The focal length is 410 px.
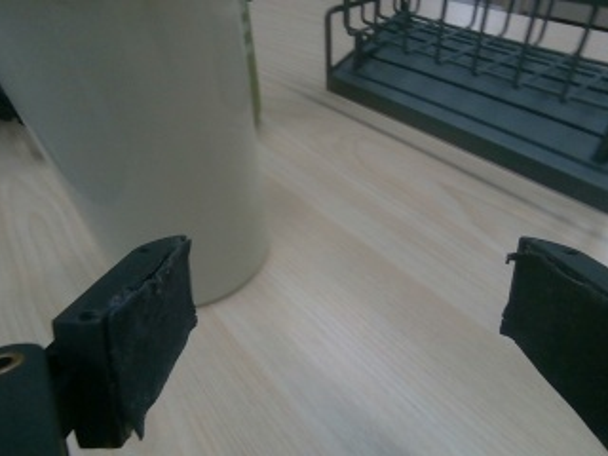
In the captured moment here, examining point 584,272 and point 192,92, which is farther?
point 192,92

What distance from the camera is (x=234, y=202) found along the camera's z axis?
16.6 cm

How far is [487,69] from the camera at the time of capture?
0.290 m

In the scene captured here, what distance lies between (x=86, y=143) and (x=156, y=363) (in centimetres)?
8.2

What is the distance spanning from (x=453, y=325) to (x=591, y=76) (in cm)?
21.4

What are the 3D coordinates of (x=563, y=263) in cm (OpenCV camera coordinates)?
(5.0, 0.7, 7.8)

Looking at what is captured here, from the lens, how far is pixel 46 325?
186 millimetres

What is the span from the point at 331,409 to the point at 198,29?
0.444 ft

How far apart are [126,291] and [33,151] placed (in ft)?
0.938

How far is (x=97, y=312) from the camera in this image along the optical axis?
0.210 ft

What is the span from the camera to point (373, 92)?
31.2 cm

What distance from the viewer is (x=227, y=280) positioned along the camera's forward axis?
0.187 m

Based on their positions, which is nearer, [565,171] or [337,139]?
[565,171]

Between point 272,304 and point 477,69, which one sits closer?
point 272,304

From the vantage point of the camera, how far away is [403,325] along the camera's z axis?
17.6cm

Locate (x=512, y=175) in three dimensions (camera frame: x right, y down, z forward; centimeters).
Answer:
(12.7, -3.2, 24.9)

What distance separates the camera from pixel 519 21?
0.467 m

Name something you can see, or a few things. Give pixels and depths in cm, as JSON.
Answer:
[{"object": "cup", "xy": [137, 122], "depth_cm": 12.6}]
